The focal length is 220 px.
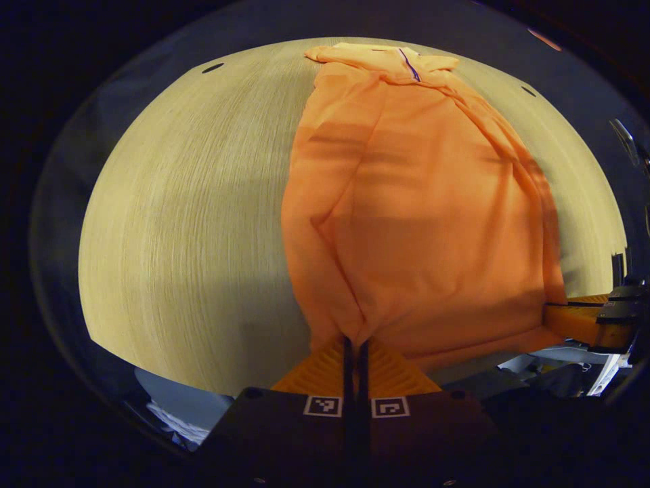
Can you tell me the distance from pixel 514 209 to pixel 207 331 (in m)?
0.323

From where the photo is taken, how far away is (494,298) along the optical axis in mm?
138

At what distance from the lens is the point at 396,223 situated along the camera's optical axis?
15.6cm

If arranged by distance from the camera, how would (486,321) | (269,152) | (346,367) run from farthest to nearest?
(269,152) > (486,321) > (346,367)

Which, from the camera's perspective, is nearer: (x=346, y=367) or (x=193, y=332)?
(x=346, y=367)

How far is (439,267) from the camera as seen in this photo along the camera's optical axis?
0.148 meters

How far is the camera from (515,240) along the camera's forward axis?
156 mm

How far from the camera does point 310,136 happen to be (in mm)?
173

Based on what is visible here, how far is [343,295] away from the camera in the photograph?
14.0 centimetres

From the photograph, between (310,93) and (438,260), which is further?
(310,93)

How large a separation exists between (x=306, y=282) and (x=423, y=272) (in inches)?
3.37

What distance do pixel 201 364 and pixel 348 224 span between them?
18.2cm

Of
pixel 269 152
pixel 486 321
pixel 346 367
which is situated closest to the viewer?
pixel 346 367

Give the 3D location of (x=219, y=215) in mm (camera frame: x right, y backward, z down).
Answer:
(-89, -166, -27)

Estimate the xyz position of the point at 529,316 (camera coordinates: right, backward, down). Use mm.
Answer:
(206, -135, 85)

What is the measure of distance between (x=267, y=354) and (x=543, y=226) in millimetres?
320

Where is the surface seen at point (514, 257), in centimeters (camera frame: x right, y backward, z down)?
(18.2, -15.1, 1.3)

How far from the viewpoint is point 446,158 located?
0.570 ft

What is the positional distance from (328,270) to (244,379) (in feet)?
0.406

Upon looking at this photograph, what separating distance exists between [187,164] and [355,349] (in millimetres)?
245

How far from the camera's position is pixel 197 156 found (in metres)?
0.184

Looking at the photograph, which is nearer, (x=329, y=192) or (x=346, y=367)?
(x=346, y=367)

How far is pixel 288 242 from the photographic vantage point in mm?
153
